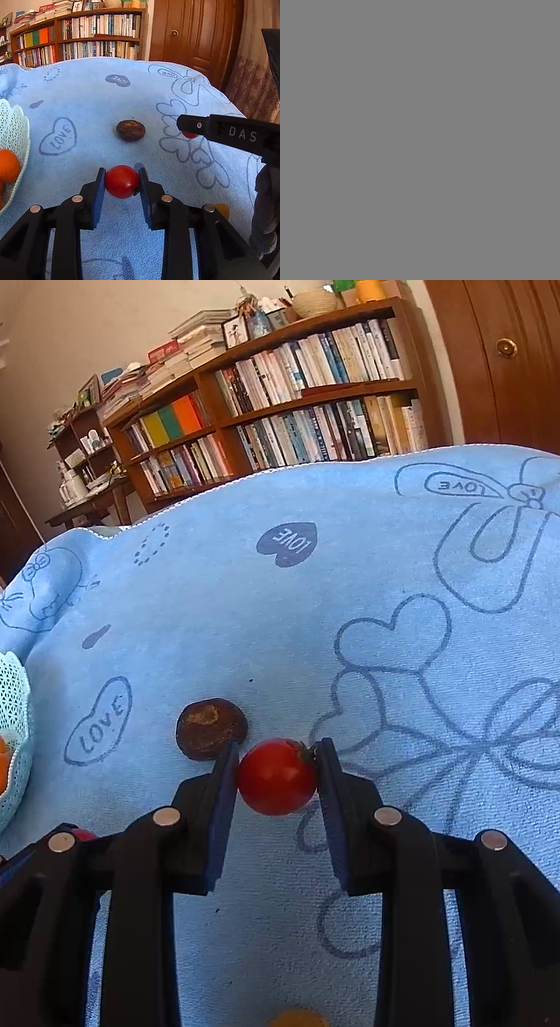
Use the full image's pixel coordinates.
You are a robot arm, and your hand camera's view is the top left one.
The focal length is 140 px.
Looking at the pale blue LOVE-printed towel near column 85, row 94 and the small glossy red cherry tomato near column 121, row 181, the camera sits closer to the small glossy red cherry tomato.
The estimated width of the wrinkled dark brown round fruit near column 130, row 130 is 4.2 cm.
The wrinkled dark brown round fruit near column 130, row 130 sits 19.2 cm from the camera.
